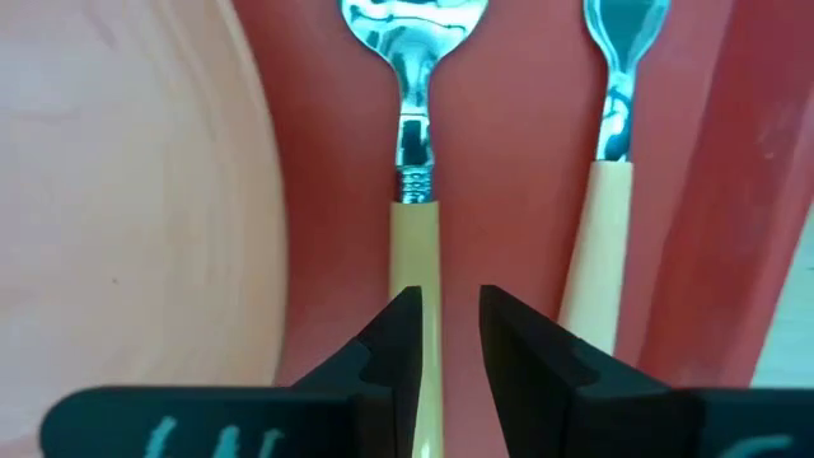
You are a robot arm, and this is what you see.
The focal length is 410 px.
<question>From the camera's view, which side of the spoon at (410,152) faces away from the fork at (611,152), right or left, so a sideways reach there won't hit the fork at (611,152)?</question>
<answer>Left</answer>
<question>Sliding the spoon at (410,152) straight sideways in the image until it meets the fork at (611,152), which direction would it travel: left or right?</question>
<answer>Right</answer>
